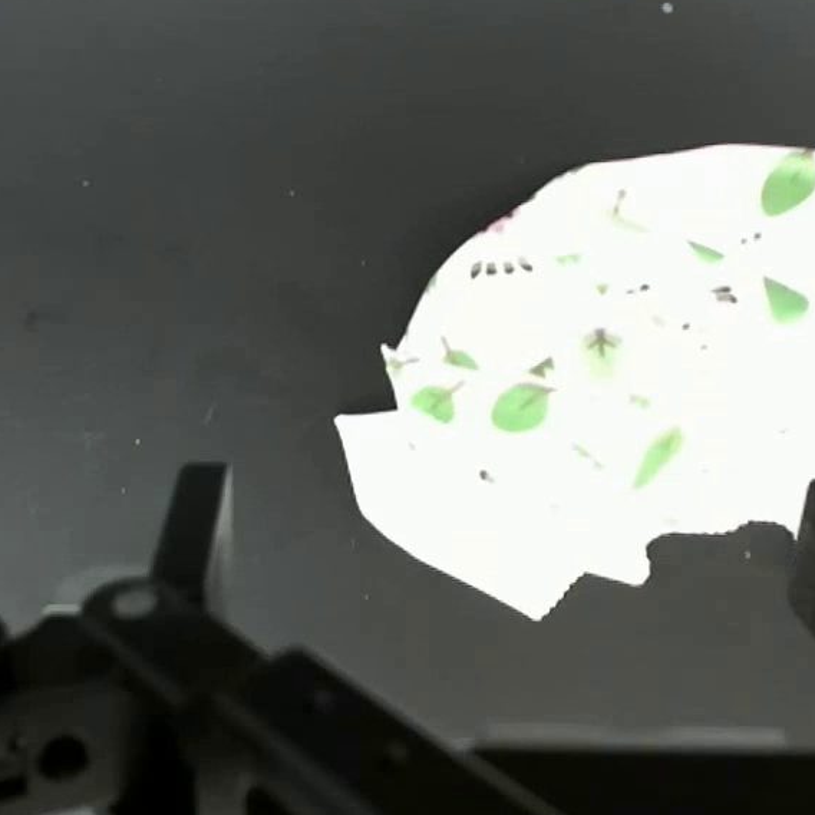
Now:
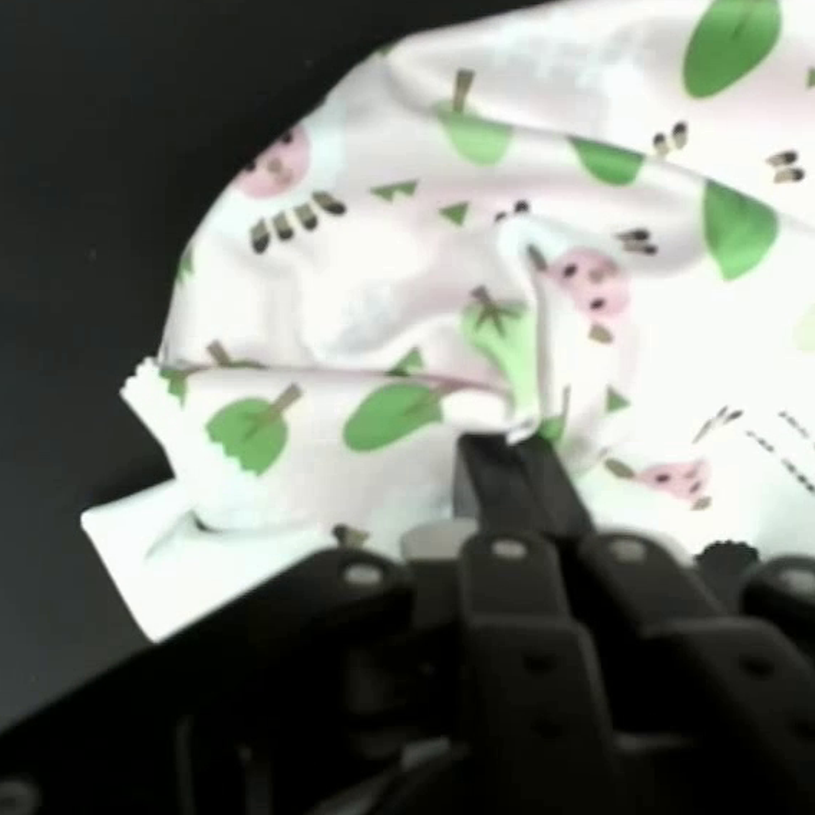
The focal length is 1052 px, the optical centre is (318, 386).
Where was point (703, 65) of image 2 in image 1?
[773, 196]
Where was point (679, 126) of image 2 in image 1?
[756, 235]
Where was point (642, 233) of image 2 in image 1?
[728, 289]
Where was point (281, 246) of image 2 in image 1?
[492, 274]
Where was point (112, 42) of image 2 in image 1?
[407, 140]
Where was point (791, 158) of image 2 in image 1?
out of view
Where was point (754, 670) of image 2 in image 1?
on the gripper
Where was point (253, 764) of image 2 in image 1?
on the gripper
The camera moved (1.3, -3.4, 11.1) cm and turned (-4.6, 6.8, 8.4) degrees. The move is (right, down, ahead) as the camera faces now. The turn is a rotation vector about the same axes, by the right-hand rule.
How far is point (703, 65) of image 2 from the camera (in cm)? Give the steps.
Same point in image 1: (773, 196)
Lens distortion: small
Without the rotation = (773, 196) rotated by (4.6, -6.8, -8.4) degrees = (602, 63)
Parallax in x = 602 - 703 = -101 px
Pixels from centre = 602 - 318 = 284 px
Depth = (focal length * move right - pixels from centre * move ahead) / parallax = (1052 * 1.3 - 284 * 11.1) / (-101) = (1367.6 - 3152.4) / (-101) = -1784.8 / (-101) = 17.7 cm
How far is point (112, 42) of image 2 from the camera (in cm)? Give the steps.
Same point in image 1: (407, 140)
Lens distortion: small
Without the rotation = (407, 140) rotated by (4.6, -6.8, -8.4) degrees = (239, 48)
Parallax in x = 239 - 112 = 127 px
Pixels from centre = 239 - 318 = -79 px
Depth = (focal length * move right - pixels from centre * move ahead) / parallax = (1052 * 1.3 - (-79) * 11.1) / 127 = (1367.6 - (-876.9)) / 127 = 2244.5 / 127 = 17.7 cm
